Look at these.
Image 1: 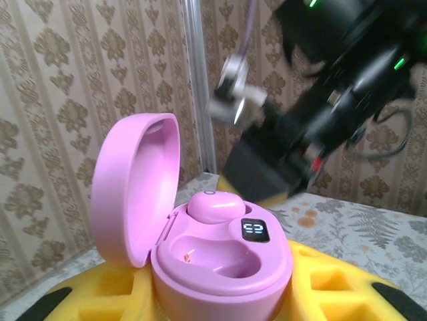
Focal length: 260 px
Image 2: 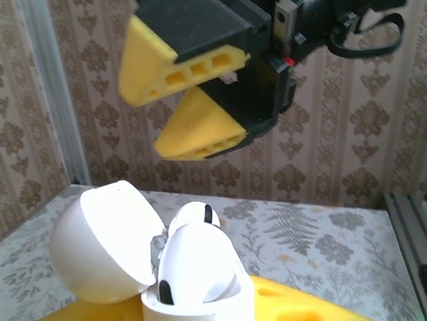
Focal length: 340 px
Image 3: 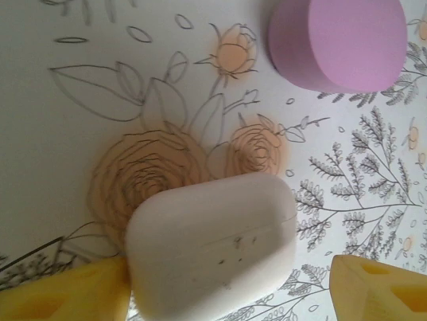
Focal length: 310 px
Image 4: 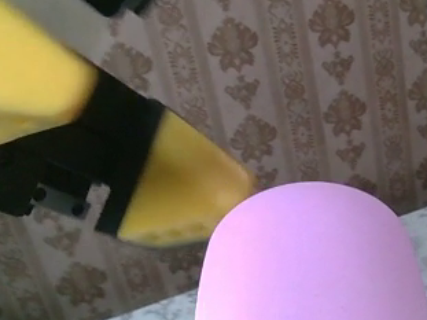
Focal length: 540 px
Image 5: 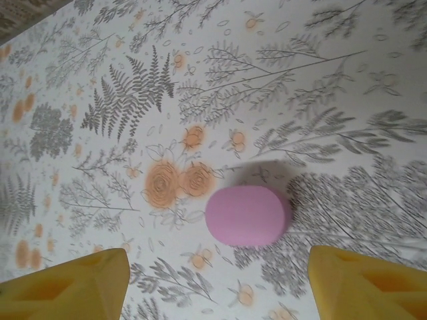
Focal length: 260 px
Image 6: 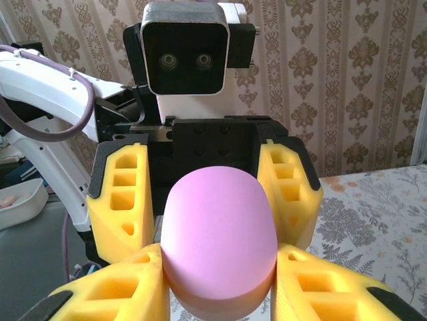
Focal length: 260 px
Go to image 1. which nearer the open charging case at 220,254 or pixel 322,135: the open charging case at 220,254
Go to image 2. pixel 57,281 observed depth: 518 mm
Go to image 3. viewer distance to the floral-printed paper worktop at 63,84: 84 mm
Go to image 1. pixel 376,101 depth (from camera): 208 mm
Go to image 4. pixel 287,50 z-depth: 731 mm
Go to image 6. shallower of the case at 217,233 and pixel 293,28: the case at 217,233
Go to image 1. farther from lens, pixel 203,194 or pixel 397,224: pixel 397,224
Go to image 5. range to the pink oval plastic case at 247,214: 173 mm
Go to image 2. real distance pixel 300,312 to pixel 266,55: 154 mm
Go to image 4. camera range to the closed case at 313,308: 84 mm
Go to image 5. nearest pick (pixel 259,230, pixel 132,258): pixel 259,230
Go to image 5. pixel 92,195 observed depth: 305 mm
